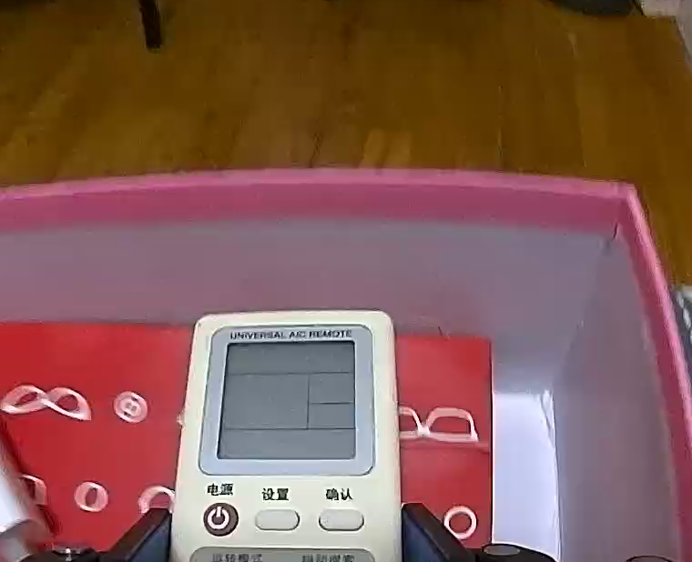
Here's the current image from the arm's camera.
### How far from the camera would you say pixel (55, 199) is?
Approx. 0.186 meters

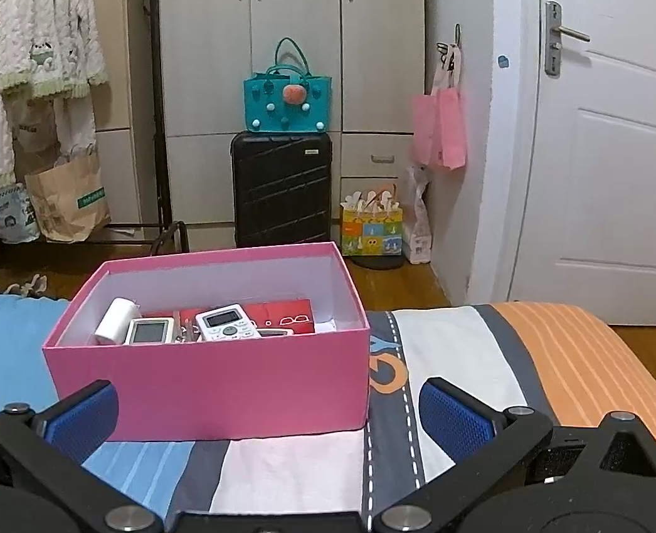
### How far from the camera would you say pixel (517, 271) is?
Approx. 1.446 meters

